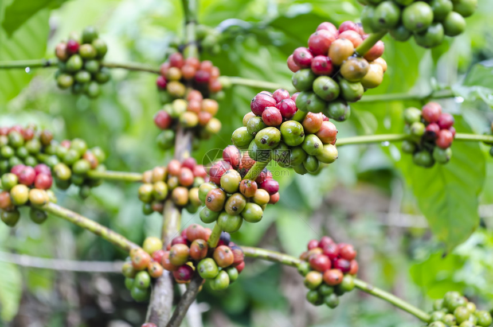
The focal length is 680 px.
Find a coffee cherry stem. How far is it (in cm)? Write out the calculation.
Position in the image: (357, 282)
Edge pixels: (242, 246), (429, 316)
Size in the image = sqrt((429 - 242)^2 + (316 - 246)^2) = 200 px
Real size: about 14.2 cm
Distance from the camera = focal length * real size / size in the image = 680 * 14.2 / 200 = 48.3 cm
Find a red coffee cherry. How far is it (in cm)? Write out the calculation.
Position in the image: (321, 42)
Edge pixels: (311, 51), (332, 32)
Size in the image = sqrt((332 - 311)^2 + (51 - 32)^2) = 28 px
Real size: about 1.6 cm
Distance from the camera = focal length * real size / size in the image = 680 * 1.6 / 28 = 38.9 cm
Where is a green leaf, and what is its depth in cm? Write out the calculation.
Position in the image: (450, 190)
Edge pixels: (447, 249), (460, 119)
Size in the image = sqrt((460 - 447)^2 + (249 - 119)^2) = 131 px
Real size: about 11.2 cm
Distance from the camera = focal length * real size / size in the image = 680 * 11.2 / 131 = 58.1 cm
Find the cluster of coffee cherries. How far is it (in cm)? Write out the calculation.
Position in the image: (286, 133)
Edge pixels: (243, 117), (337, 153)
Size in the image = sqrt((337 - 243)^2 + (153 - 117)^2) = 101 px
Real size: about 5.5 cm
Distance from the camera = focal length * real size / size in the image = 680 * 5.5 / 101 = 37.0 cm
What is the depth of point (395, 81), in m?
0.683
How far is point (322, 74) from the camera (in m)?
0.366
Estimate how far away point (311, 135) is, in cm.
36.9
